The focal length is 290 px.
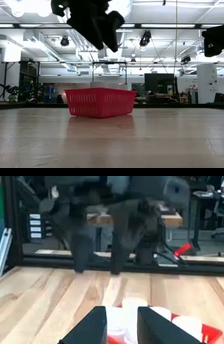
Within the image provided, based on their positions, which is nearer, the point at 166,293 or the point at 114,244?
the point at 114,244

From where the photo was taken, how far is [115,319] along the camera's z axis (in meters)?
0.389

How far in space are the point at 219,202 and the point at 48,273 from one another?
3462 millimetres

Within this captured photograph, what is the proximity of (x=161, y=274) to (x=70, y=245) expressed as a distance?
1.443 feet

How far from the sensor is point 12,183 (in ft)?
2.376

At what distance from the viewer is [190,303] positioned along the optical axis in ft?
1.905

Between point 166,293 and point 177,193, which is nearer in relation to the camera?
point 177,193

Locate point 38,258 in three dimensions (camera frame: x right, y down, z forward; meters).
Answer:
(-0.213, -0.005, 0.818)

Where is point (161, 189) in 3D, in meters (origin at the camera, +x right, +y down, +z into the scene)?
(0.046, -0.067, 0.278)

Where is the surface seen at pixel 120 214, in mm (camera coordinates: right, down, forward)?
(9, -47, 303)

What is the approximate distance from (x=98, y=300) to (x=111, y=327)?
21.7 cm

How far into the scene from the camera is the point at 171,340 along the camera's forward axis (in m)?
0.077

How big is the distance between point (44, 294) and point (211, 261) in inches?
18.77

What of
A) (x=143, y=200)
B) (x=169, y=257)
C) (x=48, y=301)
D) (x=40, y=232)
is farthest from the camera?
(x=40, y=232)

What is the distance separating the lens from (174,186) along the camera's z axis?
0.959 ft

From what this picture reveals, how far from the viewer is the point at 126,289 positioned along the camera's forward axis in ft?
2.126

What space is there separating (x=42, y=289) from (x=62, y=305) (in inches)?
4.21

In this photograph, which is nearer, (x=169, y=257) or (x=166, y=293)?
(x=166, y=293)

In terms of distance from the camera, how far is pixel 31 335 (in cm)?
44.9

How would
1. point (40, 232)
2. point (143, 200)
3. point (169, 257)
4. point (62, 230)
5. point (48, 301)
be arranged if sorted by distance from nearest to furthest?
point (143, 200)
point (62, 230)
point (48, 301)
point (169, 257)
point (40, 232)

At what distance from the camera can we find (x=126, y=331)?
363 millimetres

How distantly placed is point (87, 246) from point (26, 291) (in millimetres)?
311

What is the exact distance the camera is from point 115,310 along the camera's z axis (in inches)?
15.94
